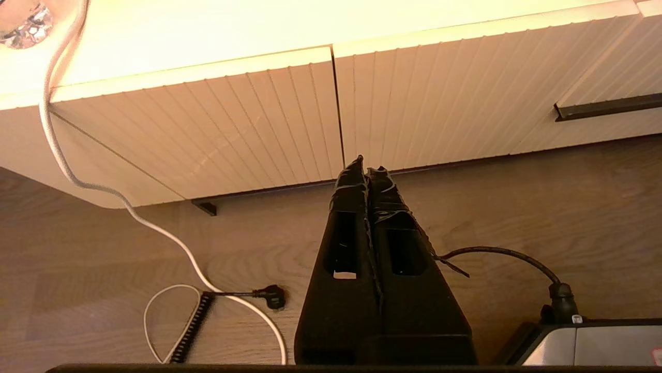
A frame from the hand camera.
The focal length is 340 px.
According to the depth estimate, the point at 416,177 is 70.6 centimetres from the camera.
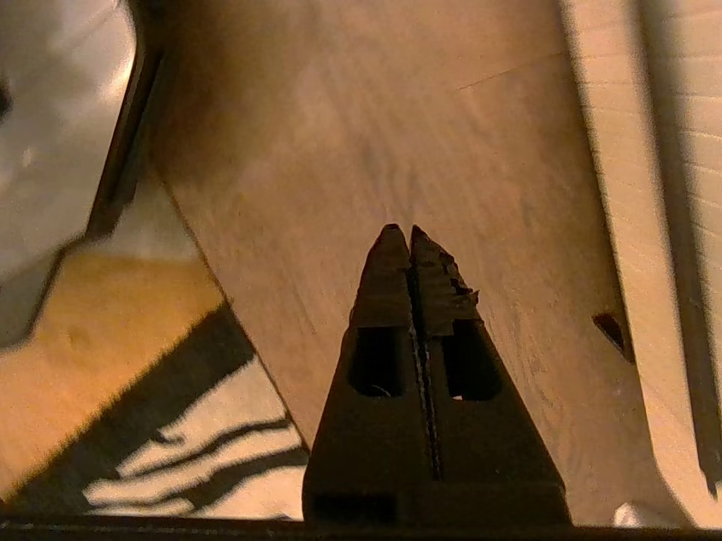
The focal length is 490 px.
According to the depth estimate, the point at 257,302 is 62.9 centimetres from the camera.
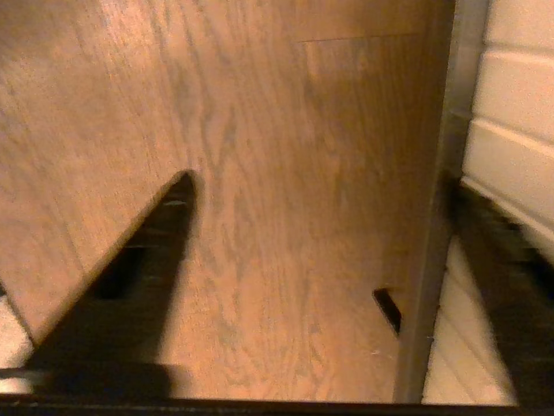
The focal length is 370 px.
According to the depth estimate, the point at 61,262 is 41.6 centimetres from the camera.
